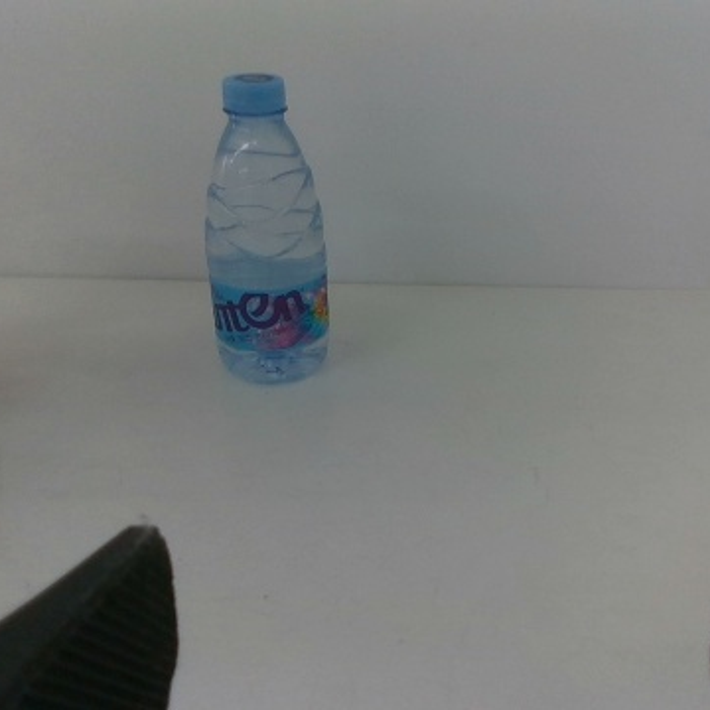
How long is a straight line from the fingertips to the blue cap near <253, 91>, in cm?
roughly 38.9cm
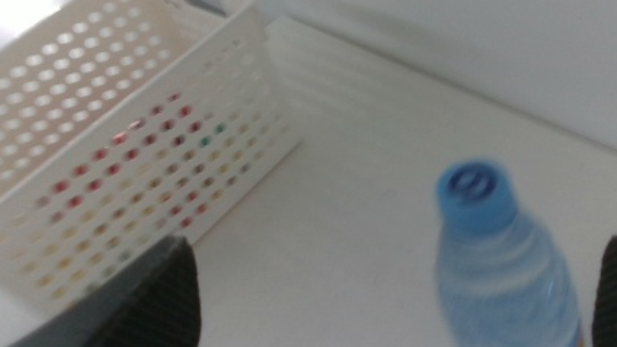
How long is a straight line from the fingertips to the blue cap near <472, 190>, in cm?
roughly 16.8cm
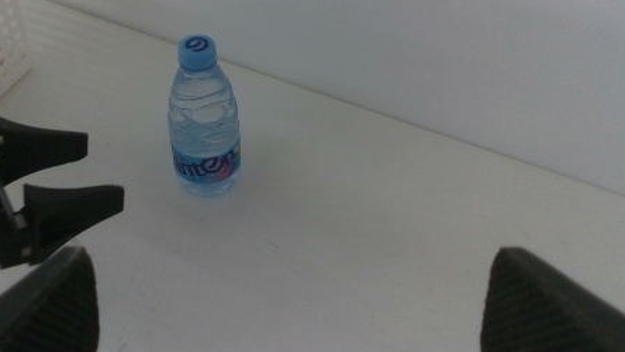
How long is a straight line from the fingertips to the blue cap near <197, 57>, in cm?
roughly 41.5cm
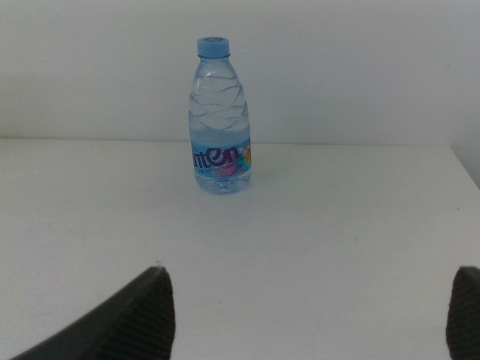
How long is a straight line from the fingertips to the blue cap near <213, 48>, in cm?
roughly 38.8cm
